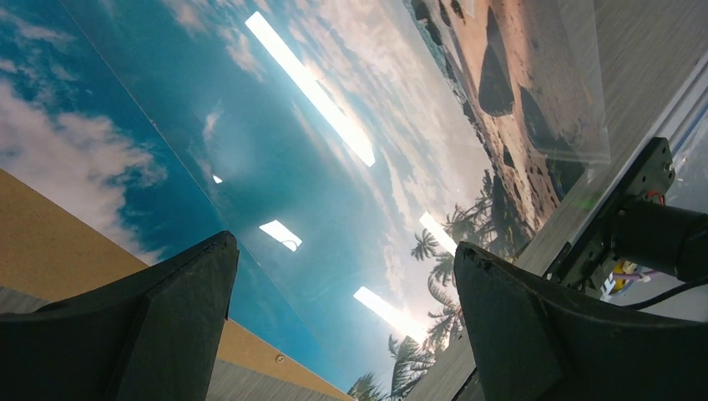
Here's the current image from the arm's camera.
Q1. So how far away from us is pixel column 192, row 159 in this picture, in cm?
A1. 16.8

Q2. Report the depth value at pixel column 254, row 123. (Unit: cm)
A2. 17.8

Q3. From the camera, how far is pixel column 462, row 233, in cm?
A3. 26.6

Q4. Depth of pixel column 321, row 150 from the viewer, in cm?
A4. 19.8

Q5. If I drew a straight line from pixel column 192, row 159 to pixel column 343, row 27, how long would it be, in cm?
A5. 10.1

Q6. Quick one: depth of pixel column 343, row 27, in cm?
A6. 18.7

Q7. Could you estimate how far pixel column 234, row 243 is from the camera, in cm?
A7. 14.3

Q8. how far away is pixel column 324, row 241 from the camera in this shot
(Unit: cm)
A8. 21.3

